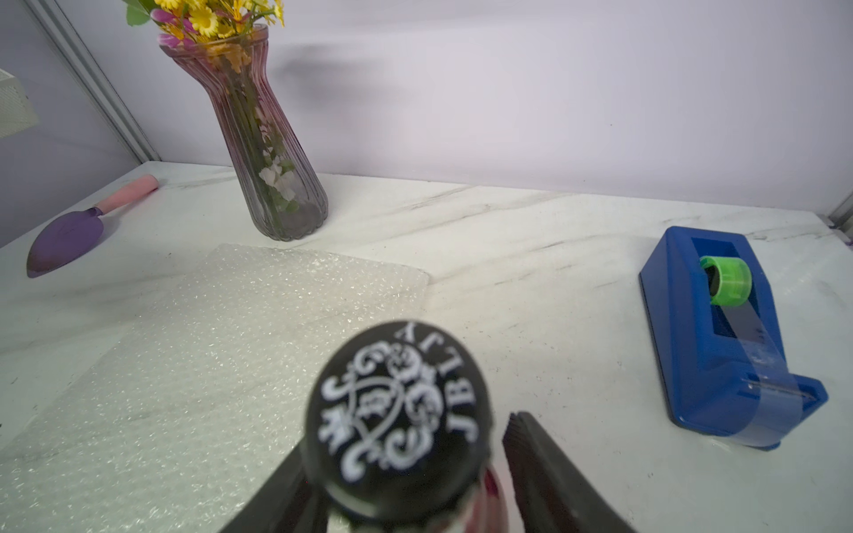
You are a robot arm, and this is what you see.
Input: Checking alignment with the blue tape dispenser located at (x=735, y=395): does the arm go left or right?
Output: Right.
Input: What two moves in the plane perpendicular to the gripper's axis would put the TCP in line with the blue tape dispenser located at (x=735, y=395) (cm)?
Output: 19.4 centimetres right; 6.4 centimetres down.
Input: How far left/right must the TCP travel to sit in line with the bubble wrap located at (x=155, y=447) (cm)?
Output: 21.8 centimetres left.
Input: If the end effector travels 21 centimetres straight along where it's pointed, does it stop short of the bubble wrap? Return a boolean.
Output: False
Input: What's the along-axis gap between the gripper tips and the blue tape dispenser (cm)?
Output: 7.1 centimetres.
